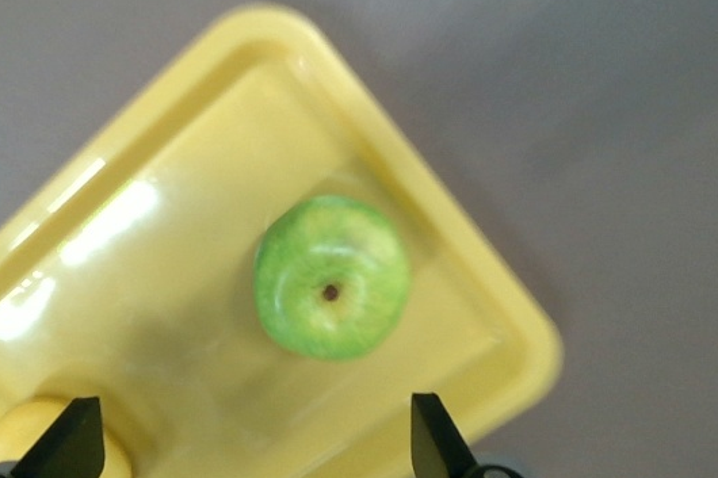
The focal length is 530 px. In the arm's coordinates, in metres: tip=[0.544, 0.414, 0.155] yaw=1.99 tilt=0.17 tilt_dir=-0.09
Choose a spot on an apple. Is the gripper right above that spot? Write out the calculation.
Apple: pixel (332, 272)
Going straight down, the gripper lands at: (282, 294)
Offset right in the picture ≈ 0.023 m
Offset up in the picture ≈ 0.010 m
Picture right, in the arm's axes = (cos(yaw), sin(yaw)) = (cos(1.99), sin(1.99)) = (-0.407, 0.913)
Picture up, in the arm's axes = (-sin(yaw), cos(yaw)) = (-0.913, -0.407)
Move = offset right × picture right + offset up × picture up = 0.023 × (-0.407, 0.913) + 0.010 × (-0.913, -0.407) = (-0.018, 0.017) m
New position = tip + move = (0.544, 0.414) + (-0.018, 0.017) = (0.526, 0.431) m
Distance to move = √((-0.018)² + 0.017²) = 0.025 m
Lined up (within 0.02 m)? 0.025 ≥ 0.02, so no
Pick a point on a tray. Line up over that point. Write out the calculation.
Tray: pixel (109, 293)
Going straight down, the gripper lands at: (282, 294)
Offset right in the picture ≈ -0.113 m
Offset up in the picture ≈ -0.028 m
Picture right, in the arm's axes = (cos(yaw), sin(yaw)) = (cos(1.99), sin(1.99)) = (-0.407, 0.913)
Picture up, in the arm's axes = (-sin(yaw), cos(yaw)) = (-0.913, -0.407)
Move = offset right × picture right + offset up × picture up = -0.113 × (-0.407, 0.913) + (-0.028) × (-0.913, -0.407) = (0.072, -0.092) m
New position = tip + move = (0.544, 0.414) + (0.072, -0.092) = (0.616, 0.322) m
Distance to move = √(0.072² + (-0.092)²) = 0.117 m
Already lined up (within 0.02 m)? 0.117 ≥ 0.02, so no
